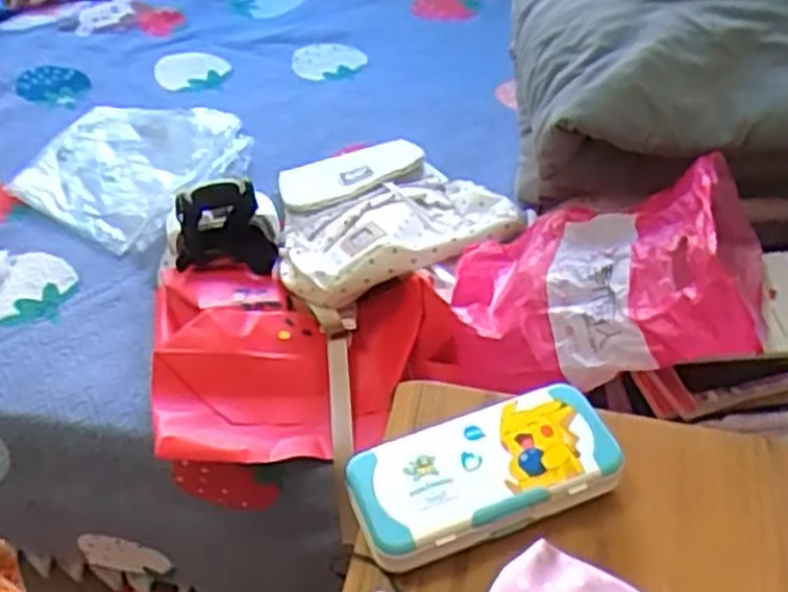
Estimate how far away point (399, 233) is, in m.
1.137
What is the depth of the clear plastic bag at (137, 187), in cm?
134.1
